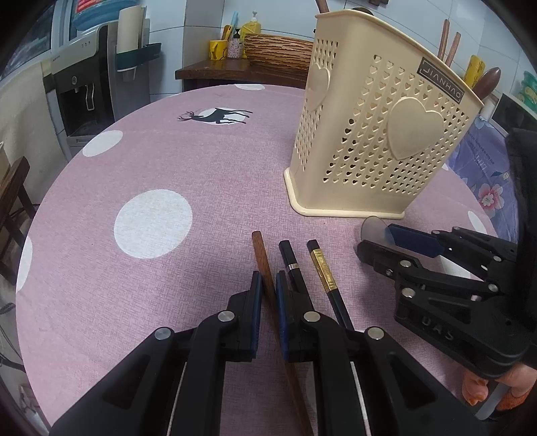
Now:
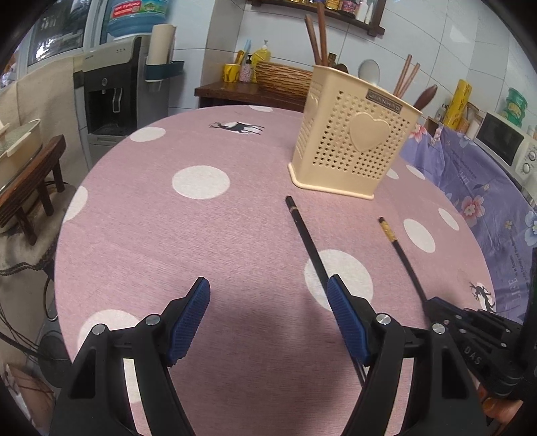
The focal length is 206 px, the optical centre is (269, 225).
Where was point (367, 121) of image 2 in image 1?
[416, 113]
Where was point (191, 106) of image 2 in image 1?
[174, 90]
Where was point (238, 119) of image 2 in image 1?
[219, 103]
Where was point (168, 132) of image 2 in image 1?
[125, 136]
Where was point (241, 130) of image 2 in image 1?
[219, 119]
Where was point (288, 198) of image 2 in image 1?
[283, 244]
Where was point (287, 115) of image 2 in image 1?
[283, 92]
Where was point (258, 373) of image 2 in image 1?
out of view
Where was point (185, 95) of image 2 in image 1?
[166, 79]
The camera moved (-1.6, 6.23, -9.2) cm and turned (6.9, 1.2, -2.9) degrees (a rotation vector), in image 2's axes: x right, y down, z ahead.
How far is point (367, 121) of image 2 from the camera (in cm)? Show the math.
In image 1: (416, 113)
Lens distortion: too large to triangulate
Estimated depth ≈ 19.5 cm
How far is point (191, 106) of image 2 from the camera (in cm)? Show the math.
In image 1: (174, 90)
Lens distortion: too large to triangulate
Estimated depth ≈ 79.0 cm
